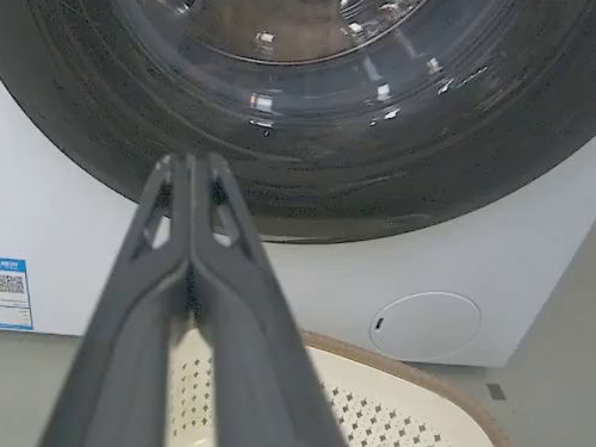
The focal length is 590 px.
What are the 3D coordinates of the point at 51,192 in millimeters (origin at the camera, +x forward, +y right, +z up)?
(507, -223, 25)

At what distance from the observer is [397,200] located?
19.24 inches

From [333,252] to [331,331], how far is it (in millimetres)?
120

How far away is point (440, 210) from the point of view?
497mm

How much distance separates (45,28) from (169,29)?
0.104m

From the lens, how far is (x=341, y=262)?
59.8 cm

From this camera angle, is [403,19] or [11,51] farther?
[403,19]

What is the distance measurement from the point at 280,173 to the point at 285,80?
0.291ft

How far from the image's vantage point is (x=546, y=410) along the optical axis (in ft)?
2.431

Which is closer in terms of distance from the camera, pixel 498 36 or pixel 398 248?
pixel 498 36

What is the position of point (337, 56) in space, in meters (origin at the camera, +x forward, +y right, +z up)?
(0.494, 0.034, 0.141)

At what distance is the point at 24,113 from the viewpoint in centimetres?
41.8

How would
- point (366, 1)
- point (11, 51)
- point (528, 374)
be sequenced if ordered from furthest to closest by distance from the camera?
1. point (528, 374)
2. point (366, 1)
3. point (11, 51)

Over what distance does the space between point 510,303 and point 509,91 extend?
286 millimetres

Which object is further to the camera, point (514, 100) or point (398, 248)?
point (398, 248)

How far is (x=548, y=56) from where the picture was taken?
0.419 meters

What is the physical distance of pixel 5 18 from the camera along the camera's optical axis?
36.7 cm

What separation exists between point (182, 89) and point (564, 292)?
0.660m

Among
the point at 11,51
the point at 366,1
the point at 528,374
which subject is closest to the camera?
the point at 11,51

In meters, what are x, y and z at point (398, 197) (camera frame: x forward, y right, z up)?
(0.486, 0.078, 0.021)

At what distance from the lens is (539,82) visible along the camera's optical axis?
42.9 centimetres

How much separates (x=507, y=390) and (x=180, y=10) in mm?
576

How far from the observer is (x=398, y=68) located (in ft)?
1.600
